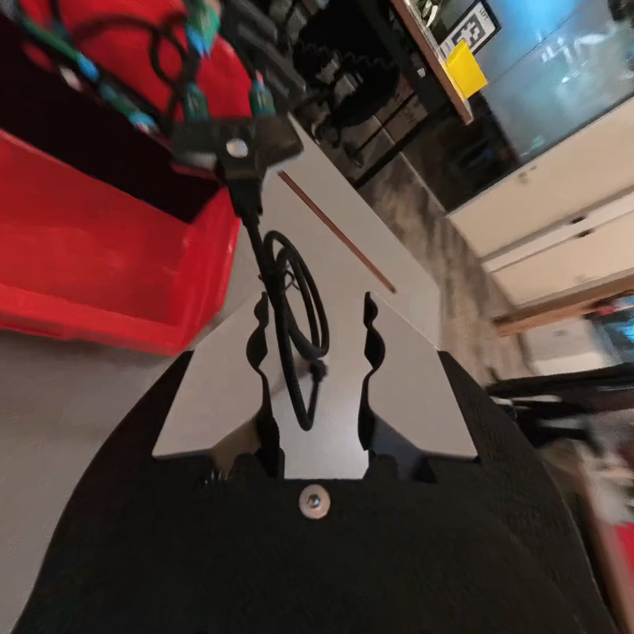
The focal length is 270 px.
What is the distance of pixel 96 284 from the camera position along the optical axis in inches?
8.33

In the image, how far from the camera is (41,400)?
172mm

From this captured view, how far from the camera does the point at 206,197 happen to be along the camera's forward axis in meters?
0.253

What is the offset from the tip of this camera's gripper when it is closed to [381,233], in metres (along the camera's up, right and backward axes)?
(0.169, 0.142, -0.428)

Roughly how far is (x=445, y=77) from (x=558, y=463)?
1875mm

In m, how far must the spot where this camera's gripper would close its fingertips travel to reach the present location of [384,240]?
0.473

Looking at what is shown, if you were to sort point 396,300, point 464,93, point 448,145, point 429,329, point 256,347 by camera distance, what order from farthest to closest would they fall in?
point 448,145, point 464,93, point 429,329, point 396,300, point 256,347

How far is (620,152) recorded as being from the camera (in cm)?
278.8

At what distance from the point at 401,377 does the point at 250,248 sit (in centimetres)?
28.7

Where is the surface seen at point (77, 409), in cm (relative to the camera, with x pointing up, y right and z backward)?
(-6.3, -16.3, -18.1)

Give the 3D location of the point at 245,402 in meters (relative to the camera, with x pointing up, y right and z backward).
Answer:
(-0.024, -0.020, -0.074)

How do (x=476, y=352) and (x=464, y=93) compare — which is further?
(x=476, y=352)

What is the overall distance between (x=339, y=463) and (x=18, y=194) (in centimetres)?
37.1

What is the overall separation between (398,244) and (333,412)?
441mm

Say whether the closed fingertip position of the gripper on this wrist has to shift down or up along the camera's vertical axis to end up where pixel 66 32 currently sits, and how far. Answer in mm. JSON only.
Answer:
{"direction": "up", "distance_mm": 187}

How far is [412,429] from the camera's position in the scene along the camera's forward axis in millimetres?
67

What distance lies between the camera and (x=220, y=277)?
0.595 feet

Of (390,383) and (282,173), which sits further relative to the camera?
(282,173)

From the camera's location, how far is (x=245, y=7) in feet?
1.139

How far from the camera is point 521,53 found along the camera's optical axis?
2.524 meters

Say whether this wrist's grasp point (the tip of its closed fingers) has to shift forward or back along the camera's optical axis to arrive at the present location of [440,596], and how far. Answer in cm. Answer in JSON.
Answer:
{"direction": "back", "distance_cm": 11.4}

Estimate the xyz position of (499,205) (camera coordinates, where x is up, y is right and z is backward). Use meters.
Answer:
(1.453, 2.390, -3.479)

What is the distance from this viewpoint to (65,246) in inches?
8.15

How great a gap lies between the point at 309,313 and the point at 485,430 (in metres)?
0.194

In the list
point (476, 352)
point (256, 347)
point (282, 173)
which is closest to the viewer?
point (256, 347)

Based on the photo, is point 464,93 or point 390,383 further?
point 464,93

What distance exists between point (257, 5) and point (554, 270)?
4585 millimetres
